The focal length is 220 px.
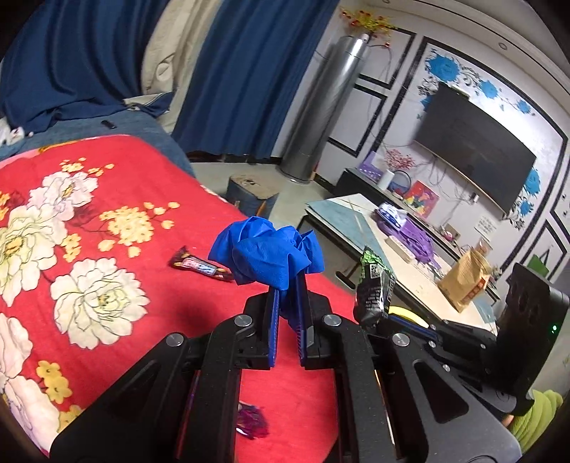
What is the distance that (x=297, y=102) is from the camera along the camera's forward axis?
6.947 ft

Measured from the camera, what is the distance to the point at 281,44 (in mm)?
1453

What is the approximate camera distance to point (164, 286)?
0.680 ft

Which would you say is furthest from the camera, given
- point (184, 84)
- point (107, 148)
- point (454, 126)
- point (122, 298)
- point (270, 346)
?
point (454, 126)

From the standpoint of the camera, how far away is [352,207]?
44.42 inches

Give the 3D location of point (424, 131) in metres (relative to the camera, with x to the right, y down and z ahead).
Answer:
(1.345, -0.920, 1.661)

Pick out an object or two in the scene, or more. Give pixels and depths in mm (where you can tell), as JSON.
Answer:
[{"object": "crumpled blue glove", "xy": [265, 255], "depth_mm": 105}, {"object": "cluttered low table", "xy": [409, 256], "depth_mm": 853}, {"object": "brown candy bar wrapper", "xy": [201, 267], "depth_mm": 241}, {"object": "red flowered blanket", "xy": [89, 232]}]

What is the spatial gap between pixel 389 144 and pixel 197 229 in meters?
2.25

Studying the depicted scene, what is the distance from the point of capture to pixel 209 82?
1332 millimetres

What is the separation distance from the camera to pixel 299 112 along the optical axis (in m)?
2.24

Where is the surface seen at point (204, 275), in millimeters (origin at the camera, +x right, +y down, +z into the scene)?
(-95, 58, 243)

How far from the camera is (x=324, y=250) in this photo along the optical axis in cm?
89.5

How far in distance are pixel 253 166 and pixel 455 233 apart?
7.279 feet

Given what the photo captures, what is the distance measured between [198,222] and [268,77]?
1896mm

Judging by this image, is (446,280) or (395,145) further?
(395,145)

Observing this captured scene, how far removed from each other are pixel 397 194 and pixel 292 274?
214.7 cm

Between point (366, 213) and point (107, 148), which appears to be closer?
point (107, 148)

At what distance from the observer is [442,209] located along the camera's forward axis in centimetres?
174.5
